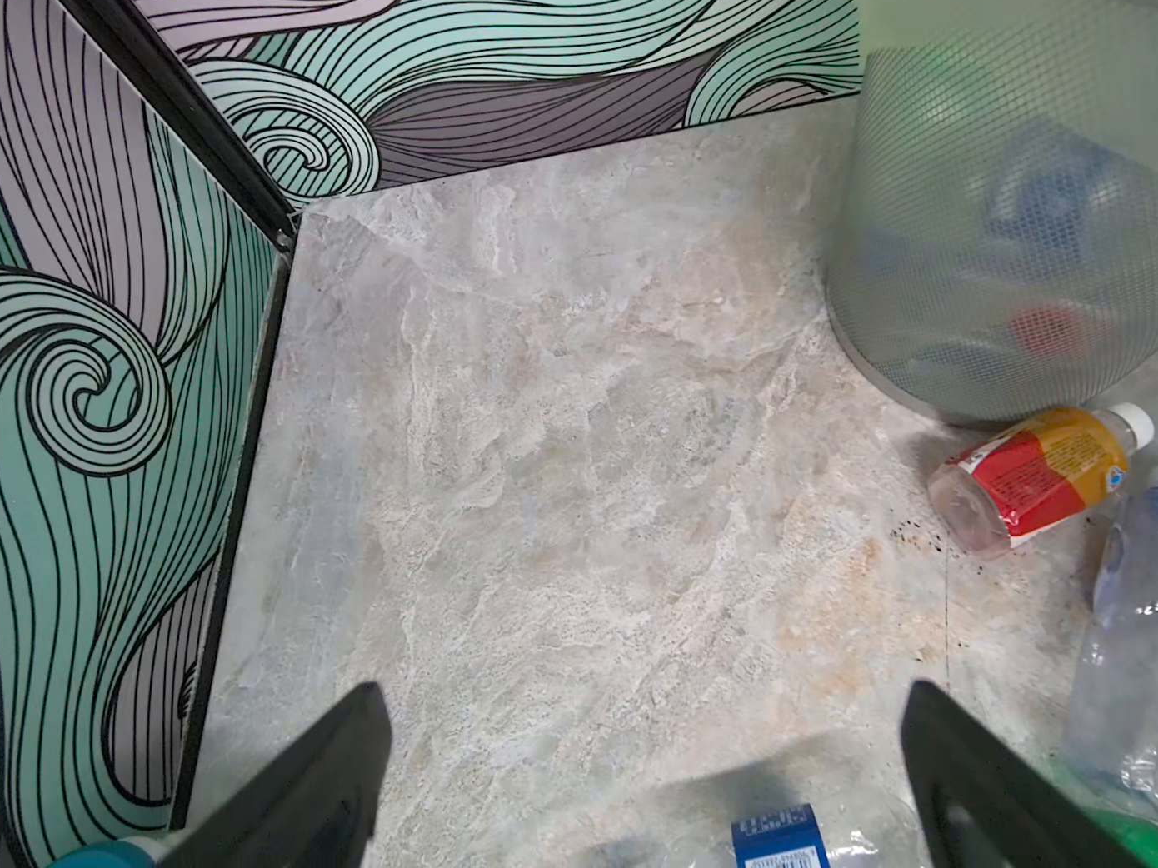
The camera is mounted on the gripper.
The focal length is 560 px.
Q: Looking at this picture, how long is the bottle located at column 1053, row 463? A rough figure will do. Reply in plain English.
A: Physically, the bottle located at column 1053, row 463 is about 14 centimeters in length.
